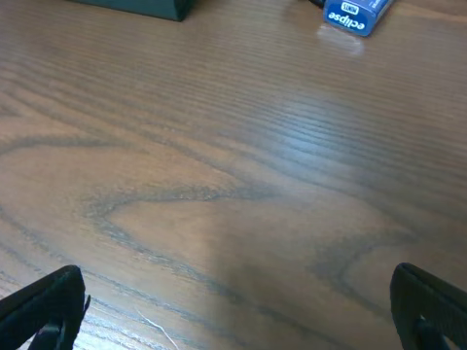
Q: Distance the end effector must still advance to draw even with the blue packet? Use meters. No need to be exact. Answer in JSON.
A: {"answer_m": 0.19}
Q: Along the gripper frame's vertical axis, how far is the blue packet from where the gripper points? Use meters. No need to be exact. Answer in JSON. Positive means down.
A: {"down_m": -0.08}
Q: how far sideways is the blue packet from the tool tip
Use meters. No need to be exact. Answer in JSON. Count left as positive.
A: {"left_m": -0.09}
